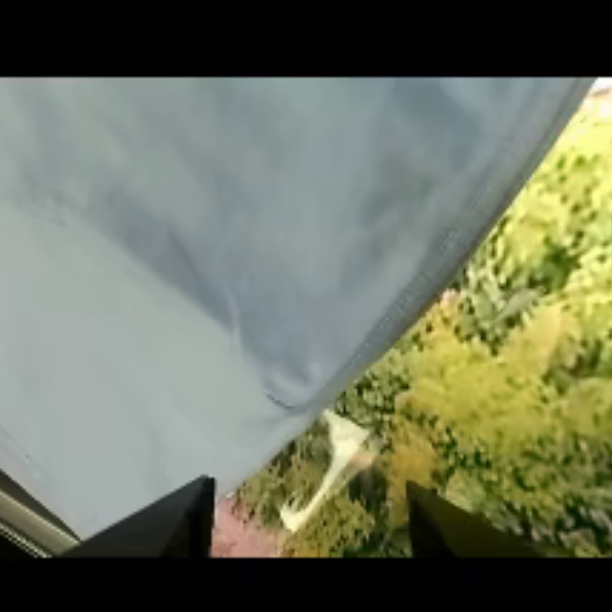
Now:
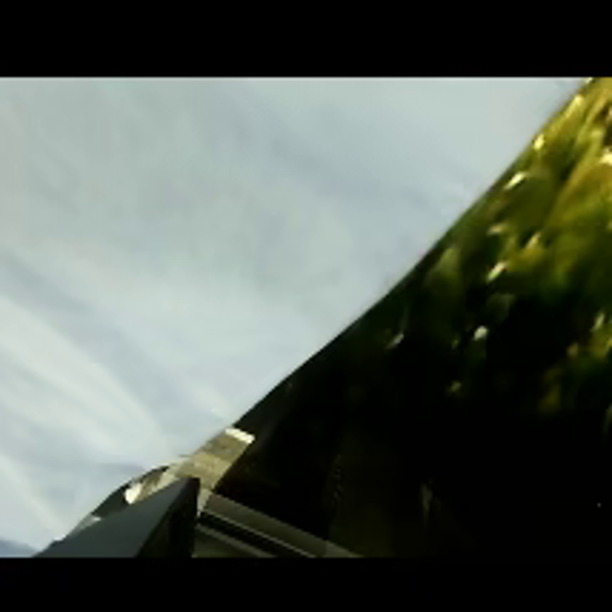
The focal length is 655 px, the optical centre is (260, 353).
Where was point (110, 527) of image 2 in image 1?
on the gripper
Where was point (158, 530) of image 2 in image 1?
on the gripper
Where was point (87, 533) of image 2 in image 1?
on the gripper
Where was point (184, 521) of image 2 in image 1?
on the gripper
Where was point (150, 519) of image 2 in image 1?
on the gripper
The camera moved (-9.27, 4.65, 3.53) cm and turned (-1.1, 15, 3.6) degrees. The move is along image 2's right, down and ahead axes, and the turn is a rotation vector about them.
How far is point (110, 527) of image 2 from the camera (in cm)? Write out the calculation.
Same point in image 1: it moves with the camera, so can't triangulate
Depth by eye ~ 12.6 cm
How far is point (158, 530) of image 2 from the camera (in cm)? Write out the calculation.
Same point in image 1: it moves with the camera, so can't triangulate
Depth by eye ~ 13.1 cm
